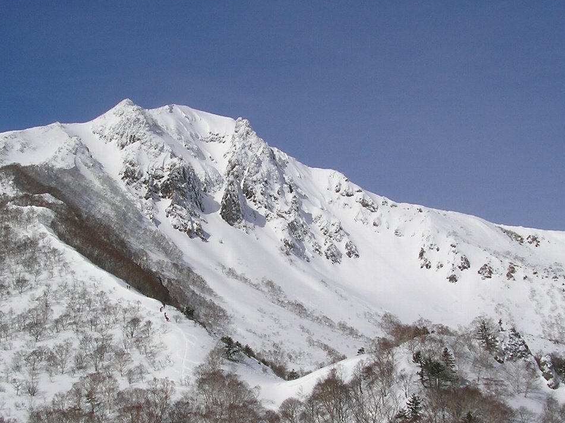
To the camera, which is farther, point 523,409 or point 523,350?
point 523,350

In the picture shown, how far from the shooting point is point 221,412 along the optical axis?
63.8 metres

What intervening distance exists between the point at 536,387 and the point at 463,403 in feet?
60.9

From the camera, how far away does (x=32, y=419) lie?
221 ft

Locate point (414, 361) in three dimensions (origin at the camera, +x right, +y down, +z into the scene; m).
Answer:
(14.30, 16.52, 66.06)

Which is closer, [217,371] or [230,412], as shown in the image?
[230,412]

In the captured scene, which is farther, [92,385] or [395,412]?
[92,385]

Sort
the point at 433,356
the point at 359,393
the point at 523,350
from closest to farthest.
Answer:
the point at 359,393
the point at 433,356
the point at 523,350

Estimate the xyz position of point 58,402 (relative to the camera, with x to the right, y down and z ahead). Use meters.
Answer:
(-27.03, 23.21, 71.15)

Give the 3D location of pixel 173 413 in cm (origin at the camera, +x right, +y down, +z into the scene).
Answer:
(-1169, 2168, 6343)

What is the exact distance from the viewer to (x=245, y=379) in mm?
74518

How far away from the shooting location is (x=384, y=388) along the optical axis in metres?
53.5

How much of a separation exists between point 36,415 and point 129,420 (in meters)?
12.2

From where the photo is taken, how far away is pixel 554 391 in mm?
71275

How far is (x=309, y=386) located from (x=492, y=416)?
2125 cm

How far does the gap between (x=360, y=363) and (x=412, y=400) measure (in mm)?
17019

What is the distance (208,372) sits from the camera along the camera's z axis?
7349 cm

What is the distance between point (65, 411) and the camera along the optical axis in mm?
68592

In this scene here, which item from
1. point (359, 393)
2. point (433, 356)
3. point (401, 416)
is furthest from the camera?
point (433, 356)

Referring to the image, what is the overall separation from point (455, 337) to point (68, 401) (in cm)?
4884

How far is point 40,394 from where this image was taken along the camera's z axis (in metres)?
72.9

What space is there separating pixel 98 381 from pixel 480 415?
45.7 meters

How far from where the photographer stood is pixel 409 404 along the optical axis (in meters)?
52.2
